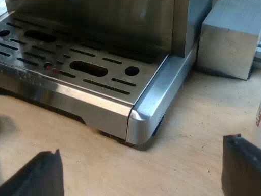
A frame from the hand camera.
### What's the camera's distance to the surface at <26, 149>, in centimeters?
39.3

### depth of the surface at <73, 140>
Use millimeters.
399

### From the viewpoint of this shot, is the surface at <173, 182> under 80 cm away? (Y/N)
Y

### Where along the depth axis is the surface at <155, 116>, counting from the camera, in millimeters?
363

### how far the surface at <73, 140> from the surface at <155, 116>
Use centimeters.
11.2

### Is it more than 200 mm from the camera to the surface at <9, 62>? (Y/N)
Y

